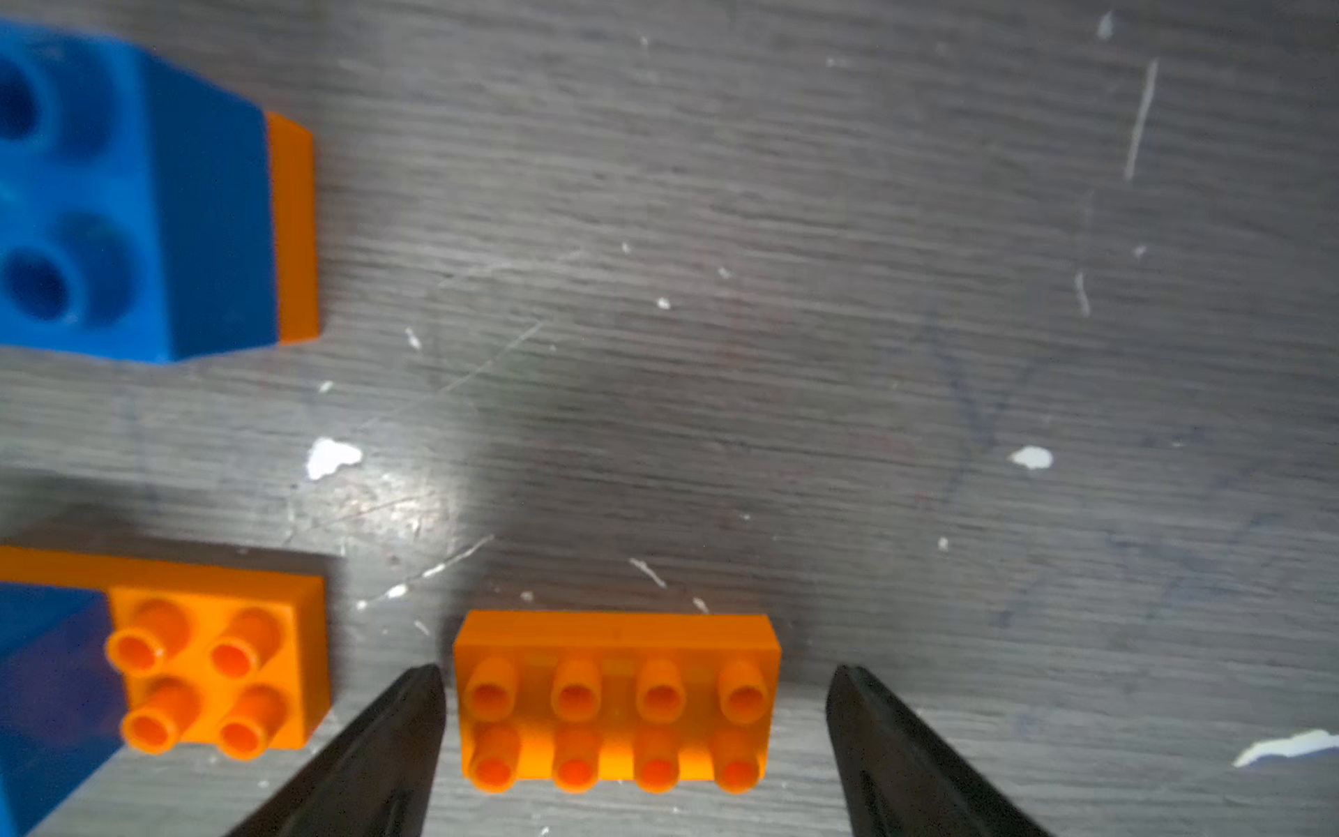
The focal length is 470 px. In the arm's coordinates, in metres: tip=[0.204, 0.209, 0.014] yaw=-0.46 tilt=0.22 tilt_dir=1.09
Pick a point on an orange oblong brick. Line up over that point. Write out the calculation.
Orange oblong brick: at (616, 701)
Going straight down, the gripper lands at: (651, 688)
Error right in the image ~ -0.007 m
Error up in the image ~ 0.002 m
Image right, in the arm's axes = (cos(yaw), sin(yaw)) = (cos(-0.46), sin(-0.46)) = (0.896, -0.444)
Image up, in the arm's axes = (-sin(yaw), cos(yaw)) = (0.444, 0.896)
Move = error right * image right + error up * image up = -0.007 * (0.896, -0.444) + 0.002 * (0.444, 0.896) = (-0.005, 0.005) m
New position = tip + move = (0.204, 0.209) + (-0.005, 0.005) = (0.199, 0.214) m
Length of the move = sqrt((-0.005)**2 + 0.005**2) = 0.007 m
Already lined up (within 0.02 m)? 0.007 < 0.02, so yes
